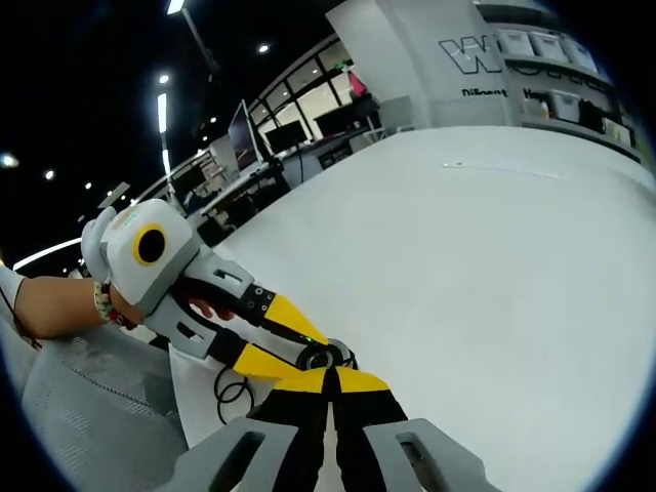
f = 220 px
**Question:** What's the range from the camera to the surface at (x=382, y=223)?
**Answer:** 28 cm.

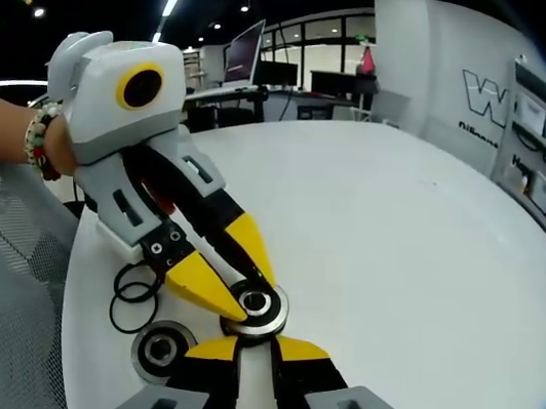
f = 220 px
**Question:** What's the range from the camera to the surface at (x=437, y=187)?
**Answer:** 35 cm.

